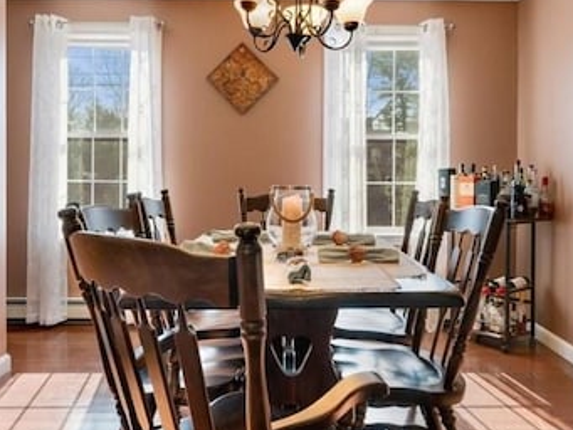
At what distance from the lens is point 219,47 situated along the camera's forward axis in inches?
170

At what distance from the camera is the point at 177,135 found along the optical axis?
434cm

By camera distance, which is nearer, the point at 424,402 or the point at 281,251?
the point at 424,402

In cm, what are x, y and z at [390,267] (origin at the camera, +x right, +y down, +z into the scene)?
(33, 17, 189)

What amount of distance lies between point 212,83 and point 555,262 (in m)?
2.64

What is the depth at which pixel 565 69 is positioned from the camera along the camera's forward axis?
361 cm

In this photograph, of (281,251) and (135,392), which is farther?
(281,251)

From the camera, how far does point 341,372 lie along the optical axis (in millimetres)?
1900

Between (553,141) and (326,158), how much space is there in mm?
1519

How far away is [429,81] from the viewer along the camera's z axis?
4.25m

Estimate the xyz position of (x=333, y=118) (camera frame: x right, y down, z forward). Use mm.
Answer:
(341, -702, 4269)

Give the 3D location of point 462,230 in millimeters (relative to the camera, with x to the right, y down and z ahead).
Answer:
(599, 52, 2016)

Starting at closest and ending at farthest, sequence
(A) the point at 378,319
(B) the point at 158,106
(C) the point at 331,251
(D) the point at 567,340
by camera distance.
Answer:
(C) the point at 331,251 < (A) the point at 378,319 < (D) the point at 567,340 < (B) the point at 158,106

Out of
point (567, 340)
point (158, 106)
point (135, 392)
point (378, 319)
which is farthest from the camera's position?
point (158, 106)

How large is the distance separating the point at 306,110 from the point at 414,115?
81 cm

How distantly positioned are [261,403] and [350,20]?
1.99 metres

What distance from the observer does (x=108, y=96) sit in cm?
441

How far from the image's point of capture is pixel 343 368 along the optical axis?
6.32 ft

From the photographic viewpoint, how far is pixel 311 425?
103 cm

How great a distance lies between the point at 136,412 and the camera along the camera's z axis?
1.17 m

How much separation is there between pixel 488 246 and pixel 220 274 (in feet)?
3.44

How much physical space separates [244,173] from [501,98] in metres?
1.98

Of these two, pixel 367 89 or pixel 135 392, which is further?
pixel 367 89
